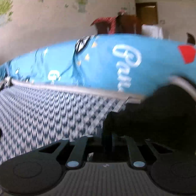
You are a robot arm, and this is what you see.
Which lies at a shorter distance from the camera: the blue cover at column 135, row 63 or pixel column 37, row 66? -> The blue cover at column 135, row 63 is closer to the camera.
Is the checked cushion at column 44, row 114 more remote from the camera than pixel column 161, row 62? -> yes
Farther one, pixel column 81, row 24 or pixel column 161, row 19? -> Probably pixel column 161, row 19.
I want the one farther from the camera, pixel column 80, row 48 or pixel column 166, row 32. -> The more distant is pixel column 166, row 32.
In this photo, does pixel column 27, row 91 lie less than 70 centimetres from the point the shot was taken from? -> yes
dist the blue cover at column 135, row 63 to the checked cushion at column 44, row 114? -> Just about 27.6 centimetres.
